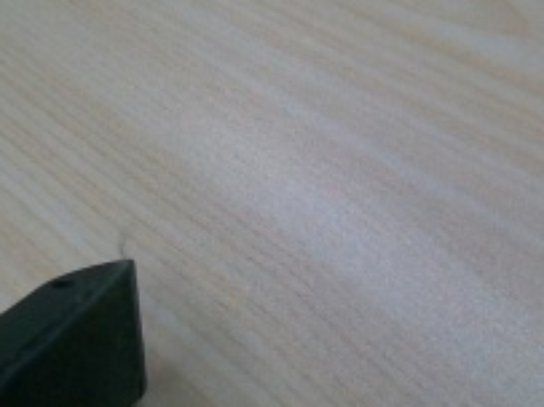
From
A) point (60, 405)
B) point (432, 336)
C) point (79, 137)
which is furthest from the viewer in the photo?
point (79, 137)

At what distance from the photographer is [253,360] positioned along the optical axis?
100 millimetres

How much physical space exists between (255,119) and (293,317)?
0.045 meters

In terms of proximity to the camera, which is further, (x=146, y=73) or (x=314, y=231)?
(x=146, y=73)

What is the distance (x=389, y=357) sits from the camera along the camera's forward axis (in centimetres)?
9.6

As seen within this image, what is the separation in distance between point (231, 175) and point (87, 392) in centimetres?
5.7

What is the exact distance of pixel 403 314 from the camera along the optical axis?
100 mm

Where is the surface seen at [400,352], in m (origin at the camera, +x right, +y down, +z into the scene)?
(0.022, 0.025, 0.096)

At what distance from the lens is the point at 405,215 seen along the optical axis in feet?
0.359

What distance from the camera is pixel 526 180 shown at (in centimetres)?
11.0

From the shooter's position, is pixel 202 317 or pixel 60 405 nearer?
pixel 60 405

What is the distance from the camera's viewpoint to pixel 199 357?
0.333 ft

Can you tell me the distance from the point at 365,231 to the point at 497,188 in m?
0.028

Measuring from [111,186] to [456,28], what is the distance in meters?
0.084

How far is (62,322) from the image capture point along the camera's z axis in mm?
68

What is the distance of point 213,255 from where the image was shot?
0.365 ft

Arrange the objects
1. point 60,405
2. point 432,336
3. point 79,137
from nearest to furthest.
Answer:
point 60,405
point 432,336
point 79,137

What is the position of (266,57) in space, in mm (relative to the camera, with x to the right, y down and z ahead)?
(-1, -33, 135)

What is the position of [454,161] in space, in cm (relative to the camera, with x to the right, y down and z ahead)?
(3.7, -0.8, 11.4)

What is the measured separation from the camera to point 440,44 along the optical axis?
13.1cm

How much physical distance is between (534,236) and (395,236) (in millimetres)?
26

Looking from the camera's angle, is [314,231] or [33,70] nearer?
[314,231]

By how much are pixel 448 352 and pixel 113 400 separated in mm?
53
